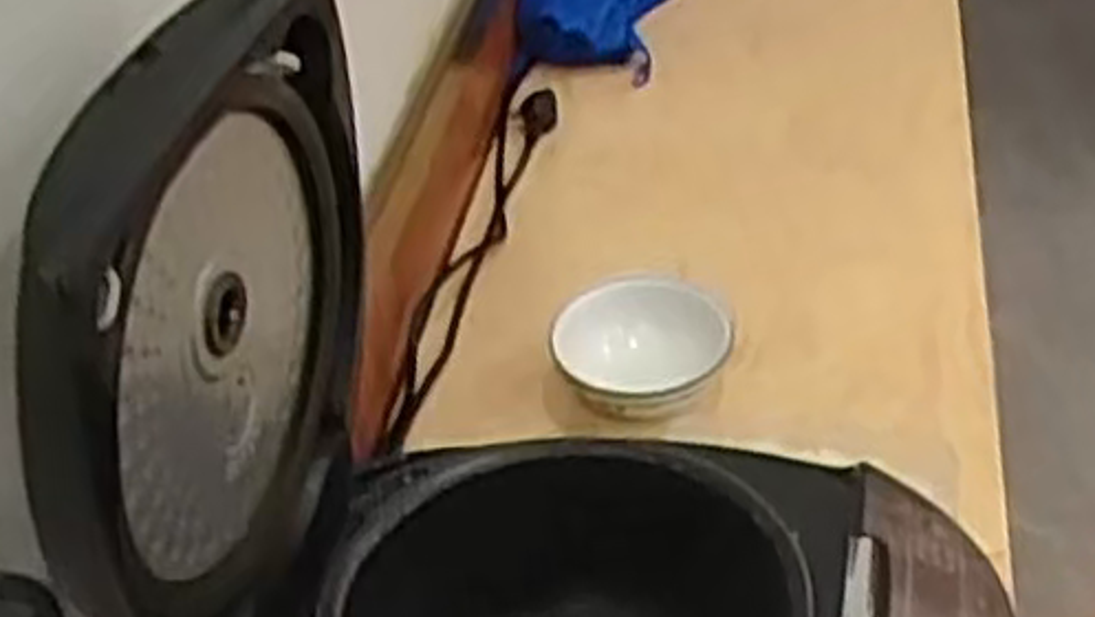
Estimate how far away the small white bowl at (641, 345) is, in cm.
96.3
